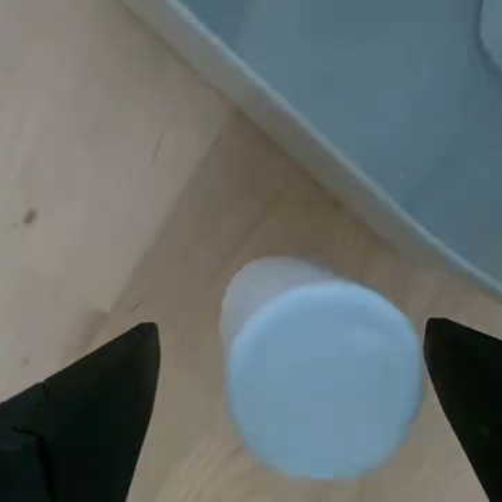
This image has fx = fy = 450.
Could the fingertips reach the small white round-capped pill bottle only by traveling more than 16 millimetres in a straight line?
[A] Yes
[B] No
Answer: [A]
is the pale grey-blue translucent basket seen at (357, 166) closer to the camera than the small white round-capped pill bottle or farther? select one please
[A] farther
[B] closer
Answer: [A]
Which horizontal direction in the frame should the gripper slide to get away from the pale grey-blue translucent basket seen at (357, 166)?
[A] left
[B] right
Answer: [A]
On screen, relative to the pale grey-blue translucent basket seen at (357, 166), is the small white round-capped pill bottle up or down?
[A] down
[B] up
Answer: [A]
